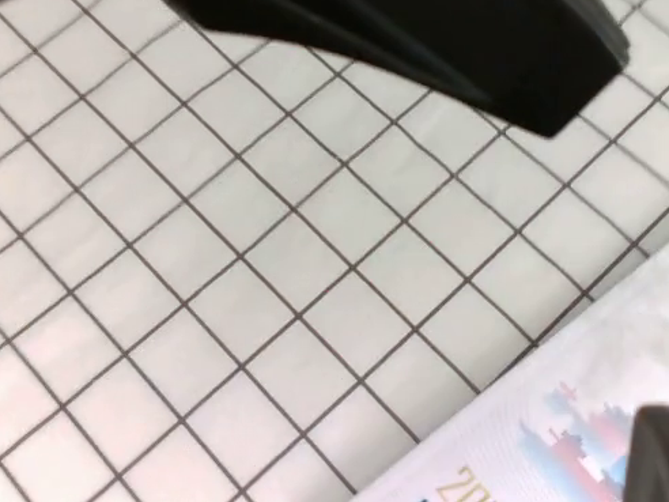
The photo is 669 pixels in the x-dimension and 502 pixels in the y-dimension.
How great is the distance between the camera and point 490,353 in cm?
43.1

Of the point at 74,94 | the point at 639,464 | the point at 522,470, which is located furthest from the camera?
the point at 74,94

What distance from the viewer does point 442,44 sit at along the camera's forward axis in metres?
0.147

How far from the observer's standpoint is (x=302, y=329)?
44.5 cm

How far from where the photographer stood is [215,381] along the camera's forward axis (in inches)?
17.17

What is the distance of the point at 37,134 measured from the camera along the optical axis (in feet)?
1.660

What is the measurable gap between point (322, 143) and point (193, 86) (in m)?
0.091

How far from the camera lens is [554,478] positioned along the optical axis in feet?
1.286

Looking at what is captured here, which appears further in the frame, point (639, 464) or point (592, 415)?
point (592, 415)

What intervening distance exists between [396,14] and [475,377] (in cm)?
30.7

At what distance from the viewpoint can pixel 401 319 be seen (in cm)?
44.3

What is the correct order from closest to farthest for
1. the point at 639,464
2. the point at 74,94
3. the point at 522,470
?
1. the point at 639,464
2. the point at 522,470
3. the point at 74,94

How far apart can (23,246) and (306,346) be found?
17.3 cm

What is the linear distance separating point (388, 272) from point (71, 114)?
219 mm

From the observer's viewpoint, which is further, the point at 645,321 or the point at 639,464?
the point at 645,321

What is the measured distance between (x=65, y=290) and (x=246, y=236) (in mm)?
103

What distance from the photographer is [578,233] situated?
452mm

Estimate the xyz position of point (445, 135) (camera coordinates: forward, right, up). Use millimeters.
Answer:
(482, 65, 68)

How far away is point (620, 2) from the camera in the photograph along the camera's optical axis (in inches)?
19.84

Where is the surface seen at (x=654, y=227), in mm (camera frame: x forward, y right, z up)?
(450, 176, 13)

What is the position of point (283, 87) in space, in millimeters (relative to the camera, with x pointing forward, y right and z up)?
(504, -31, 100)

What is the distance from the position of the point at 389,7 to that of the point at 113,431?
1.112 ft
